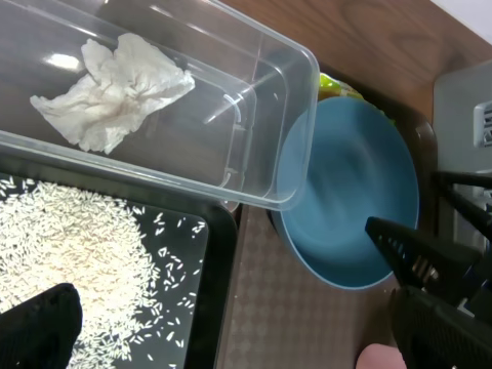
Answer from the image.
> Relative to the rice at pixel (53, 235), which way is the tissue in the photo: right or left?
right
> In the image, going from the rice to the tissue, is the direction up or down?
up
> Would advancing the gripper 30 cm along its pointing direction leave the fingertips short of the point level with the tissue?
no
